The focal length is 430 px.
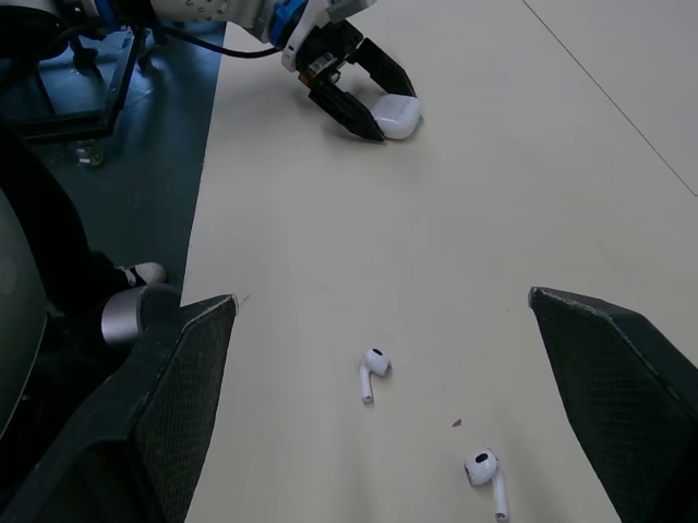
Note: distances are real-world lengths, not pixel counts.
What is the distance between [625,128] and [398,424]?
33.0cm

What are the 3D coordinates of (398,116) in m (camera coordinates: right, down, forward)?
(0.042, -0.128, 0.370)

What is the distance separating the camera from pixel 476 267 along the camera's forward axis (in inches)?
11.42

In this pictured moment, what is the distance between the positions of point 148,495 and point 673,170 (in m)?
0.414

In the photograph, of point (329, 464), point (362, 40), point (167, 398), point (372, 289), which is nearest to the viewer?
point (167, 398)

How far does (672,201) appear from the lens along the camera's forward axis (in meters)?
0.318

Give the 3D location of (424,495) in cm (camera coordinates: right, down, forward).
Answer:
(3.7, 11.4, 20.8)

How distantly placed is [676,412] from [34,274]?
1.284ft

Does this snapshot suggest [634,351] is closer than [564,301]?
Yes

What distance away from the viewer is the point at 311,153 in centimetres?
37.7

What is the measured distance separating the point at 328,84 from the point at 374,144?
0.210 feet

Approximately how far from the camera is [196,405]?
0.076 metres

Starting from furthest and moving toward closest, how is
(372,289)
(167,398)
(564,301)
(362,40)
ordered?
(362,40) > (372,289) > (564,301) > (167,398)

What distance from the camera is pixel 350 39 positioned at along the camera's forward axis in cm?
36.4

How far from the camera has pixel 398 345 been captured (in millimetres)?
258

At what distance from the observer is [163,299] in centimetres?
44.4

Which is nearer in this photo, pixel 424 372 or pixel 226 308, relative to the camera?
pixel 226 308

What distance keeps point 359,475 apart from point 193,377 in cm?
17.0

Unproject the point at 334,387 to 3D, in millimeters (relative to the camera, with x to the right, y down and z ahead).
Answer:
(-9, 71, 246)

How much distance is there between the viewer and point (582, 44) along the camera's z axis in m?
0.459

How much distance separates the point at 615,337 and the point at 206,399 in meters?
0.075

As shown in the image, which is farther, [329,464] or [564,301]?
[329,464]

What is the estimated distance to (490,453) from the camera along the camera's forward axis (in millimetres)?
209
